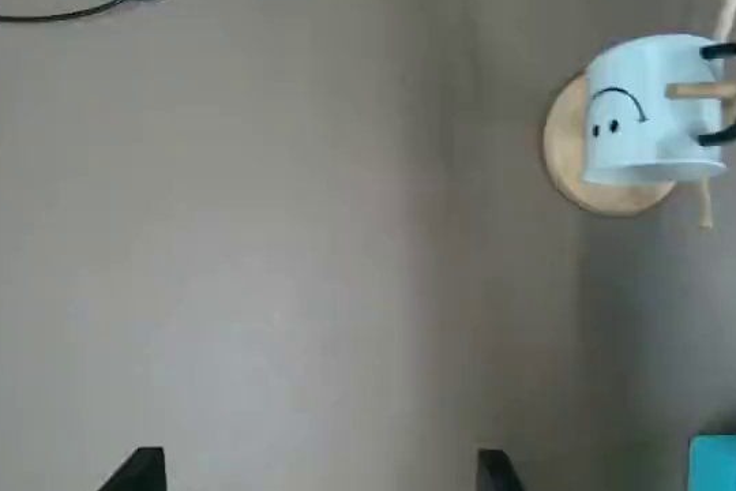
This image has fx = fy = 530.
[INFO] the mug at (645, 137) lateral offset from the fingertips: right 0.202 metres
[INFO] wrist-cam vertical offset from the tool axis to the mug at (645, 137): up 0.124 metres
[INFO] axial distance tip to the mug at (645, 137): 0.218 metres
